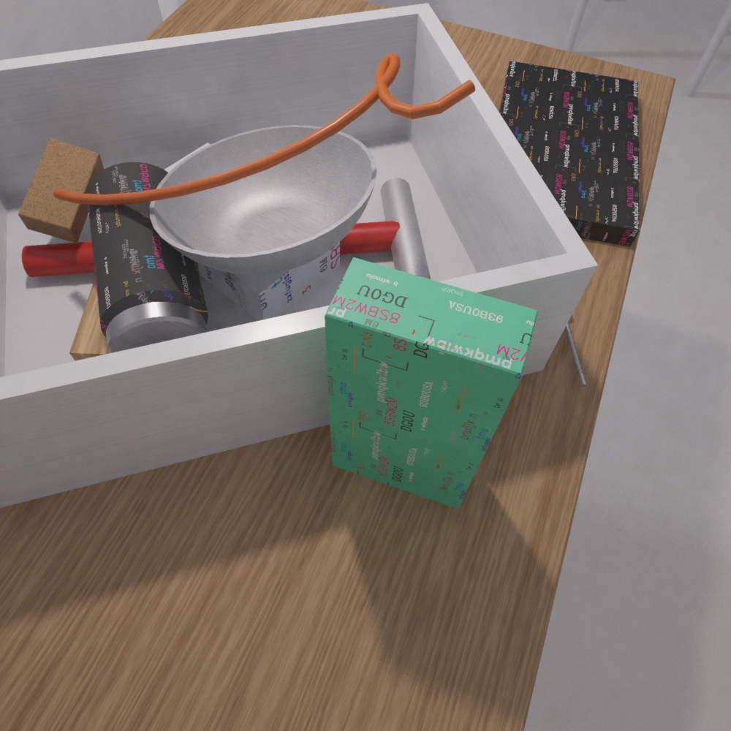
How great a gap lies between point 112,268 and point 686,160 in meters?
1.678

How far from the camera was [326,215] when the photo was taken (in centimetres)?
42.8

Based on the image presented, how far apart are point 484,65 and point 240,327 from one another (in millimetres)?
503

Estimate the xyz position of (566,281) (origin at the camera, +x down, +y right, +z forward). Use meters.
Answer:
(-0.051, 0.121, 0.364)

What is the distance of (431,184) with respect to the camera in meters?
0.562

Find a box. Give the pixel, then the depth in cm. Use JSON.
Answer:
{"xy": [63, 175], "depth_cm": 46.2}

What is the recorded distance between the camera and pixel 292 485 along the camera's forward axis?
40.8cm

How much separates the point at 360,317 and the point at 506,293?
0.410 ft

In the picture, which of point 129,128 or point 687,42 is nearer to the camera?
point 129,128

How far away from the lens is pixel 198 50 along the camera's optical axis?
47.3cm

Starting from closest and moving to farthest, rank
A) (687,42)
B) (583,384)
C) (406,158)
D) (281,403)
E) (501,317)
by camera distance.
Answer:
1. (501,317)
2. (281,403)
3. (583,384)
4. (406,158)
5. (687,42)

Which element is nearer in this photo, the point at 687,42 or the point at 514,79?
the point at 514,79

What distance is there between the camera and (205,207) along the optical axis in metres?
0.431

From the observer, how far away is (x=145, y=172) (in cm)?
41.8

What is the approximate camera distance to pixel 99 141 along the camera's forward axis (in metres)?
0.512

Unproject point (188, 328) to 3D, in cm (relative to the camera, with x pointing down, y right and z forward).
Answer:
(-2.3, -11.0, 37.6)

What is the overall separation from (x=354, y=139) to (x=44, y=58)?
0.249 meters

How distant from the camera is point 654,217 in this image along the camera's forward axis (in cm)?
150.3
